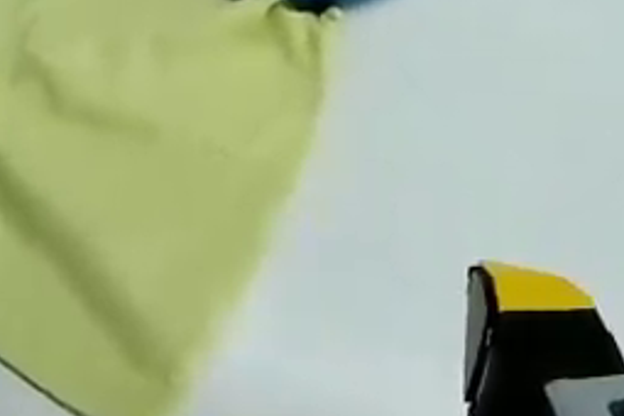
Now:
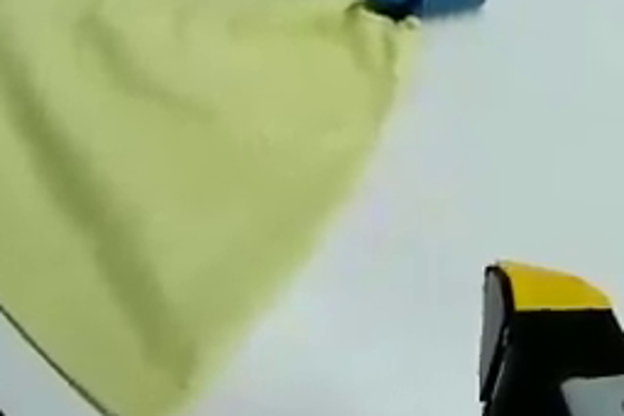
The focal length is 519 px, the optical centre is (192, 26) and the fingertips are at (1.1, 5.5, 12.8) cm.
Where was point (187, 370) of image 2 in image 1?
[170, 376]
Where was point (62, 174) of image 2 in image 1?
[17, 206]
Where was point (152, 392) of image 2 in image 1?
[140, 401]
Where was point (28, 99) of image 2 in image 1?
out of view
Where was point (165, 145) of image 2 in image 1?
[110, 166]
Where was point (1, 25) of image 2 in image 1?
out of view
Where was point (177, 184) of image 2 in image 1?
[128, 201]
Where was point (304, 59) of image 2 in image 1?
[233, 65]
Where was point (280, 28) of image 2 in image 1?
[205, 38]
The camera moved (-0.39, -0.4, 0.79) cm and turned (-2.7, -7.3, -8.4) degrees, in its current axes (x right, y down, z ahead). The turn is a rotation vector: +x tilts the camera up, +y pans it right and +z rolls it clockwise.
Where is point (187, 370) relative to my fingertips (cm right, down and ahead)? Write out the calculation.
Same point in image 1: (170, 376)
Lens distortion: large, but it mostly cancels out here
With the camera's turn undone = (170, 376) rotated by (2.7, 7.3, 8.4) degrees = (188, 339)
Shift in y = 339 - 370 = -31 px
Pixels from centre = 339 - 26 = 313 px
Depth = (focal length * move down - pixels from centre * move ahead) / shift = (519 * (-0.4) - 313 * 0.79) / (-31) = (-207.6 - 247.27) / (-31) = -454.87 / (-31) = 14.7 cm
Right of the camera ≈ -0.2 cm
Down from the camera ≈ 11.6 cm
From the fingertips = (right, down, depth) - fingertips = (-0.2, 11.6, 14.7) - (1.1, 5.5, 12.8) = (-1.3, 6.1, 1.9) cm
Would the fingertips close on that exact spot? no
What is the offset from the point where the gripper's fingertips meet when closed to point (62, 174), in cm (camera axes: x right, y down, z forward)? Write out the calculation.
Same point in image 1: (17, 206)
Lens distortion: too large to triangulate
Estimated depth ≈ 20.3 cm
Right of the camera ≈ -5.4 cm
Down from the camera ≈ 6.1 cm
From the fingertips = (right, down, depth) - fingertips = (-5.4, 6.1, 20.3) - (1.1, 5.5, 12.8) = (-6.5, 0.6, 7.5) cm
Would the fingertips close on that exact spot? no
